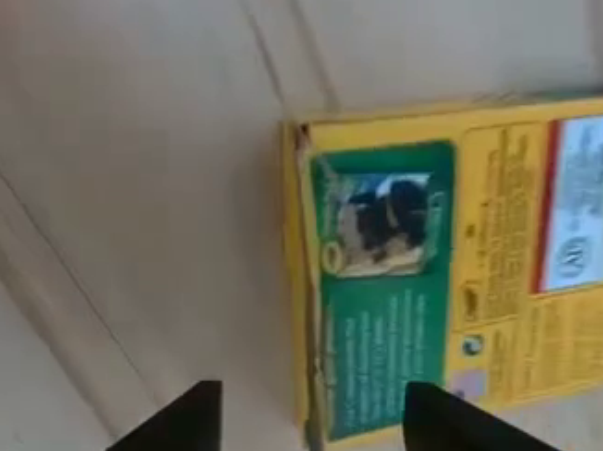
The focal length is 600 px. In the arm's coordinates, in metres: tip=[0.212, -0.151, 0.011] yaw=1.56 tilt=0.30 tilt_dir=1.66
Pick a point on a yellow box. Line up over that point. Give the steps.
Yellow box: pixel (478, 261)
Spot straight below the gripper: (267, 346)
Error right in the picture ≈ 0.045 m
Error up in the picture ≈ 0.019 m
Picture right, in the arm's axes = (cos(yaw), sin(yaw)) = (cos(1.56), sin(1.56)) = (0.011, 1.000)
Picture up, in the arm's axes = (-sin(yaw), cos(yaw)) = (-1.000, 0.011)
Move = error right · picture right + error up · picture up = 0.045 · (0.011, 1.000) + 0.019 · (-1.000, 0.011) = (-0.019, 0.045) m
Goal = tip + move = (0.212, -0.151) + (-0.019, 0.045) = (0.193, -0.106) m
Distance to move = √((-0.019)² + 0.045²) = 0.049 m
Lined up to begin with (within 0.02 m)? 0.049 ≥ 0.02, so no
